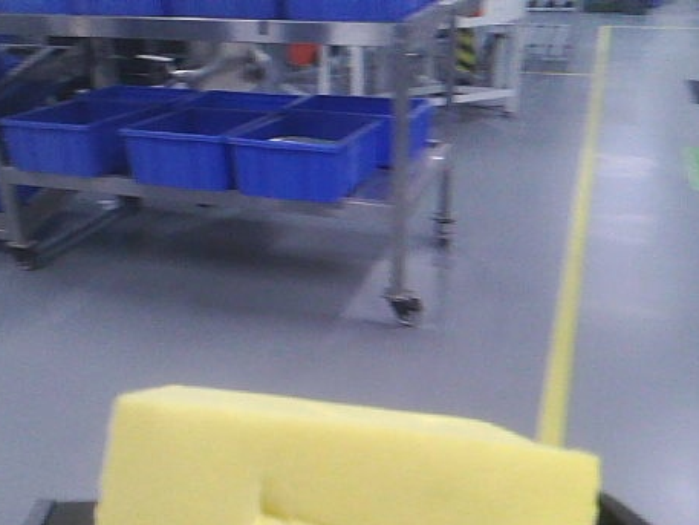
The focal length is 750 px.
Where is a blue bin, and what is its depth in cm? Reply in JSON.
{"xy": [300, 153], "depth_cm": 215.9}
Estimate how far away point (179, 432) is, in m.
0.08
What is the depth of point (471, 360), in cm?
214.1
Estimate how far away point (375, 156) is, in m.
2.45
